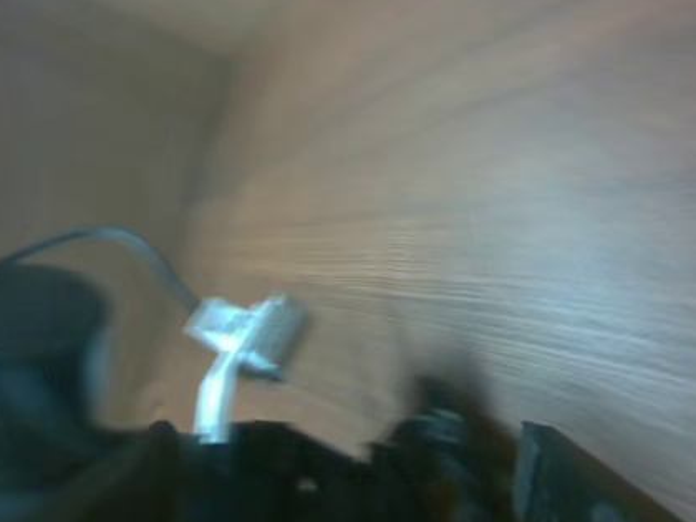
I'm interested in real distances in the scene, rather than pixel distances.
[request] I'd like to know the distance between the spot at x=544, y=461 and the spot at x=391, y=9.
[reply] About 423mm
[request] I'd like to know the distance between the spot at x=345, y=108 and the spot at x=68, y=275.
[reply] About 315mm
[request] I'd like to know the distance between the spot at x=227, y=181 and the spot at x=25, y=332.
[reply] About 577mm
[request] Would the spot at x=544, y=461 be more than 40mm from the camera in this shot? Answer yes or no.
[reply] Yes
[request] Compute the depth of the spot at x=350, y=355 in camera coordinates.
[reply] About 365mm
